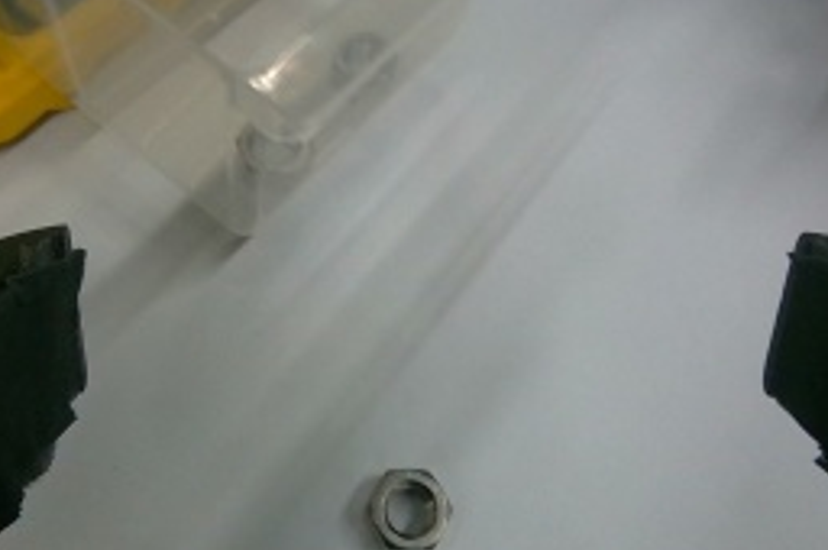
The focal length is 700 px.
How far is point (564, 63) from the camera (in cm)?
28.0
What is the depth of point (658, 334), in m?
0.23
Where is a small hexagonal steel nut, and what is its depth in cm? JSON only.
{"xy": [412, 509], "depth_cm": 19.7}
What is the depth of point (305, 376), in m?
0.21
